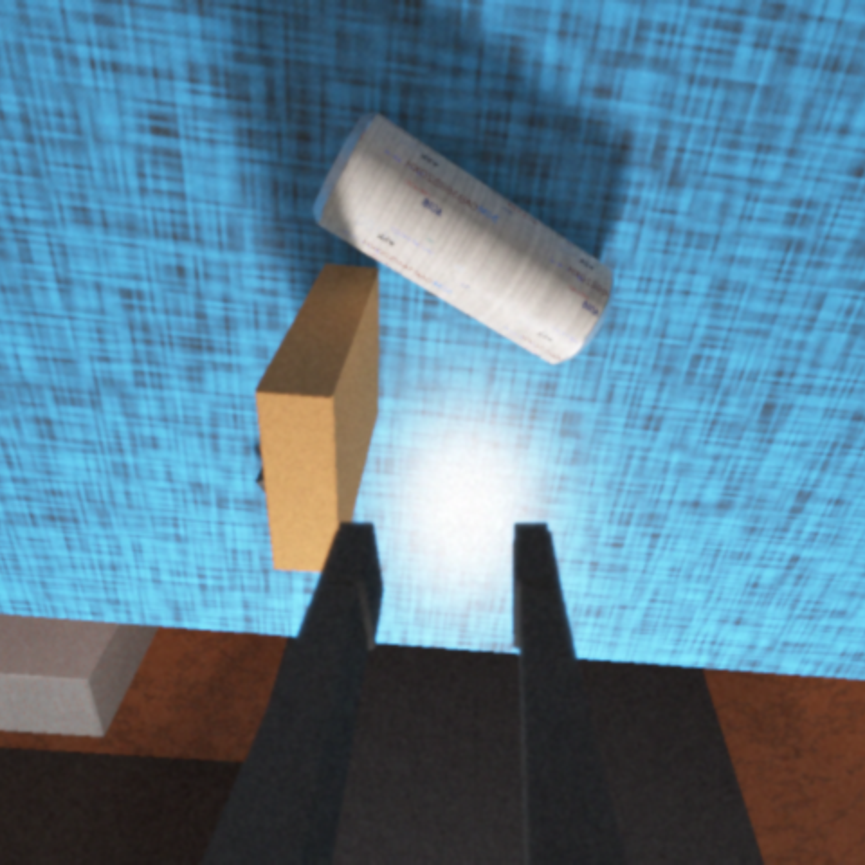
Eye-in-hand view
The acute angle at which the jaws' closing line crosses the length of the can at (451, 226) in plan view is 33 deg.
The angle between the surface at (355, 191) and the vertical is 87 deg.
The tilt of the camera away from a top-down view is 33 deg.
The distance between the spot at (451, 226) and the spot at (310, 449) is 0.110 meters.
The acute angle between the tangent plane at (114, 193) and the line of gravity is 90 deg.
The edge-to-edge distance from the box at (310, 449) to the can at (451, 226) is 0.015 meters.
